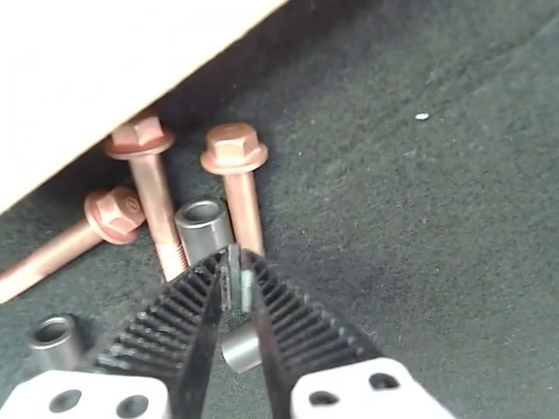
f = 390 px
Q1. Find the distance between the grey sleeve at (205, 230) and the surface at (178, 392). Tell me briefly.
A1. Around 0.074 metres.

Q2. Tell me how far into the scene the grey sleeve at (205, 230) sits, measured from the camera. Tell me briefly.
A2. 0.146 metres.

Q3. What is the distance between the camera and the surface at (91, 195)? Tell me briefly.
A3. Looks like 0.147 metres.

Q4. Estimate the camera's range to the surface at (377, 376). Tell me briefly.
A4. Roughly 0.079 metres.

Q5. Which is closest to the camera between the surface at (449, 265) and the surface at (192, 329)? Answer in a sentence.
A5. The surface at (192, 329) is the nearer one.

